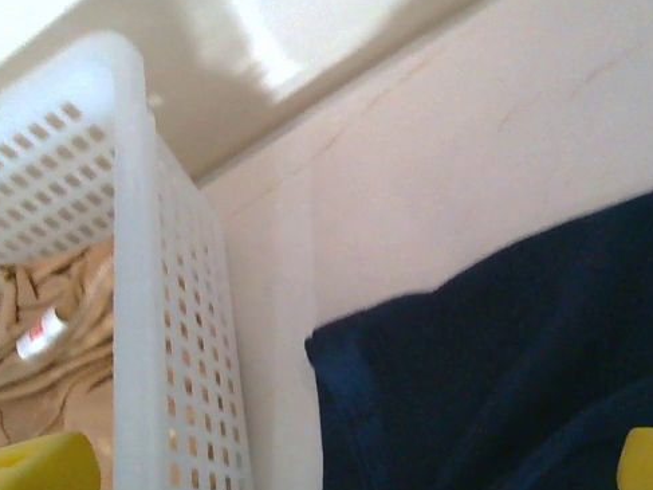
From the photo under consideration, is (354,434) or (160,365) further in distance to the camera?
(354,434)

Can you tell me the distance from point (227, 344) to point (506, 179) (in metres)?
0.147

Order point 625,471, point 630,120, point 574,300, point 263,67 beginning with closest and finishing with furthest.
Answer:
1. point 625,471
2. point 574,300
3. point 630,120
4. point 263,67

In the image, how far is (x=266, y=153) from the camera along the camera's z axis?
0.303 metres

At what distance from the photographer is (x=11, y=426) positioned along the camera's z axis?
0.268 meters

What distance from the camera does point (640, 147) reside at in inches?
8.02

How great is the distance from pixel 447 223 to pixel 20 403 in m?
0.230

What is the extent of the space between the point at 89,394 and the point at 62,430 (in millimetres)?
21

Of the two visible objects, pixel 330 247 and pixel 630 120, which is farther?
pixel 330 247

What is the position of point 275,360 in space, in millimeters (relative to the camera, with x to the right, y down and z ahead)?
(-24, 54, 247)

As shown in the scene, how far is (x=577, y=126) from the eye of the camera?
0.723 feet

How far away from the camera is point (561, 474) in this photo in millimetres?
172

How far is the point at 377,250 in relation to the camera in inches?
9.60

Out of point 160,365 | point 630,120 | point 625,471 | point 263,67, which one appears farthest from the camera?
point 263,67

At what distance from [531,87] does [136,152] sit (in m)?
0.173

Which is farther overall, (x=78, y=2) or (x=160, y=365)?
(x=78, y=2)

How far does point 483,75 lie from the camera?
254 mm

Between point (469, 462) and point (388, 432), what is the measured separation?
0.036m

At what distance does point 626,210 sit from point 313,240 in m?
0.139

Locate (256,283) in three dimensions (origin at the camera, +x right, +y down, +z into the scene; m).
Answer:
(-0.035, 0.020, 0.270)

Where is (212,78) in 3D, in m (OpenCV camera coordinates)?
(-0.062, -0.090, 0.292)

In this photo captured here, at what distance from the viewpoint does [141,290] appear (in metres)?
0.155

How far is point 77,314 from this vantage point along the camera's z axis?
0.246 m
